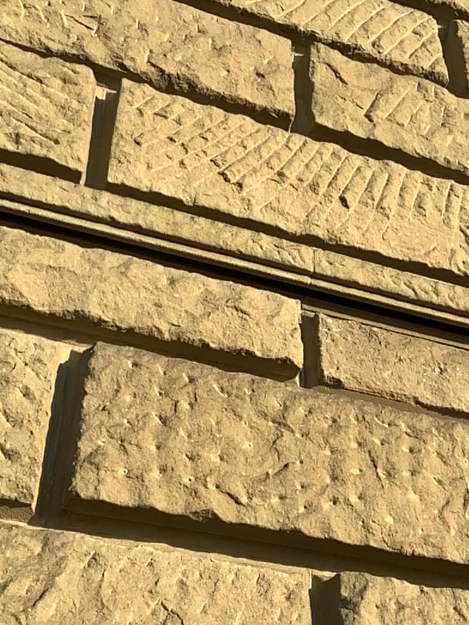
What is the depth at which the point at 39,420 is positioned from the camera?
92.7 inches

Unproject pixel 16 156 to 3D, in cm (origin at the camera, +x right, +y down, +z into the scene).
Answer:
(-60, -43, 279)

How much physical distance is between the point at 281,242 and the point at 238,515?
3.02 feet

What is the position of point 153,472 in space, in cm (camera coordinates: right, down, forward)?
(-19, 37, 235)

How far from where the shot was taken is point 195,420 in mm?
2458

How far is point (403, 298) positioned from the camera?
9.92ft

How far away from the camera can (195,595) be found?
2.22m

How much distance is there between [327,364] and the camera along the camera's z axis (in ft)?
9.26

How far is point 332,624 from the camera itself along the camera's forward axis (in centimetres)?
227

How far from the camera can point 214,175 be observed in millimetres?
3042

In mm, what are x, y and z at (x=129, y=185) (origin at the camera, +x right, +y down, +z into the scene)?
(-301, -367, 2905)

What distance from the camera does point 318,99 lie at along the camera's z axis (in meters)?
3.44

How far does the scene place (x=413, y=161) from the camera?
3411mm

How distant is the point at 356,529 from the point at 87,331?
2.72 feet
